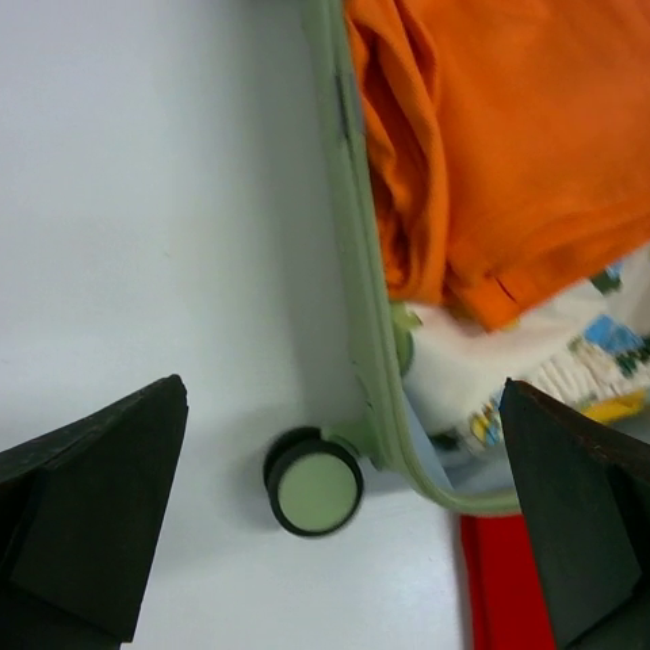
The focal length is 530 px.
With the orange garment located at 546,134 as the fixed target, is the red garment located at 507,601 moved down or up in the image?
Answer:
up
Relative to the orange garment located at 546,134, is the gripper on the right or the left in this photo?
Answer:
left
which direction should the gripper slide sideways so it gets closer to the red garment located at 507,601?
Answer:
right
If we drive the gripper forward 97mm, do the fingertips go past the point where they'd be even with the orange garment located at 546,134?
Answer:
No
